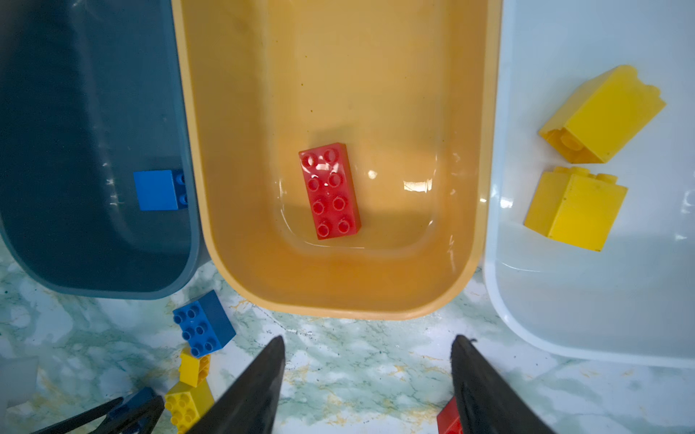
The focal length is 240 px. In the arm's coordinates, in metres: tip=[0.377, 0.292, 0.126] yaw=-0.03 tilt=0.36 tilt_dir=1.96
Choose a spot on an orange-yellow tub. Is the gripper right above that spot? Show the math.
Orange-yellow tub: pixel (338, 300)
Where the gripper would land: (380, 263)
Error right in the picture ≈ -0.024 m
Error up in the picture ≈ -0.011 m
Picture right, in the arm's axes = (cos(yaw), sin(yaw)) = (cos(-0.03), sin(-0.03)) = (1.000, -0.030)
Picture up, in the arm's axes = (-sin(yaw), cos(yaw)) = (0.030, 1.000)
Move = error right × picture right + error up × picture up = -0.024 × (1.000, -0.030) + (-0.011) × (0.030, 1.000) = (-0.024, -0.010) m
Goal = tip + move = (0.377, 0.292) + (-0.024, -0.010) = (0.353, 0.282) m
Distance to move = √((-0.024)² + (-0.010)²) = 0.026 m
Lined up (within 0.02 m)? 0.026 ≥ 0.02, so no
